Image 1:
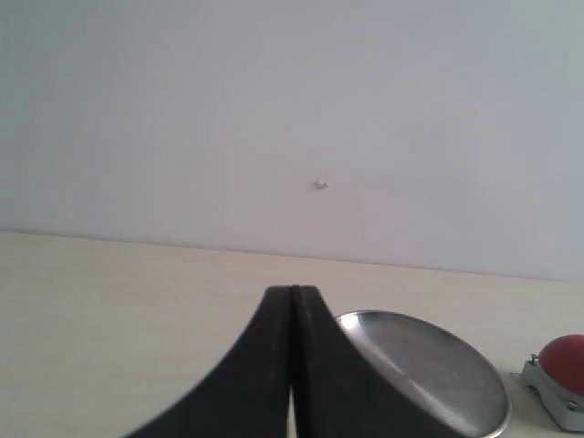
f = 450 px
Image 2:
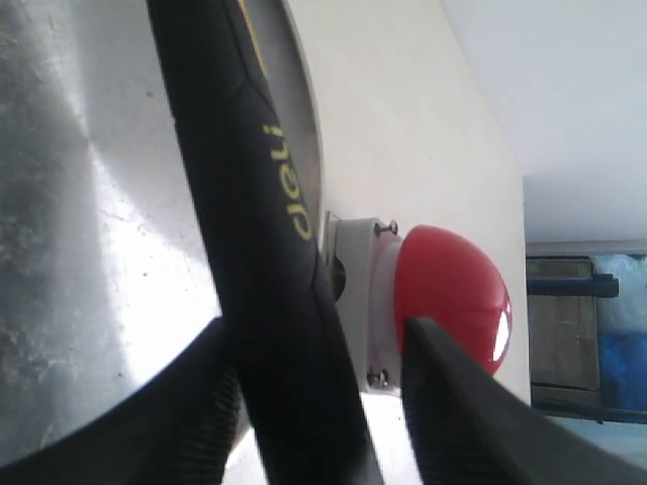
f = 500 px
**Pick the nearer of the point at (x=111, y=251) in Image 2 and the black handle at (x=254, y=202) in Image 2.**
the black handle at (x=254, y=202) in Image 2

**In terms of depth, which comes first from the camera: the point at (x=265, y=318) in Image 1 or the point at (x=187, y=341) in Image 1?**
the point at (x=265, y=318) in Image 1

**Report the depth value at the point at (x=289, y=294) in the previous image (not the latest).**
110 millimeters

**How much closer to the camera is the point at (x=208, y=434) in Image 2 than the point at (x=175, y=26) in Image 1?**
493 millimeters

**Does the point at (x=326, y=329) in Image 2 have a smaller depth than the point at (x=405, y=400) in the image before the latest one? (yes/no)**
no

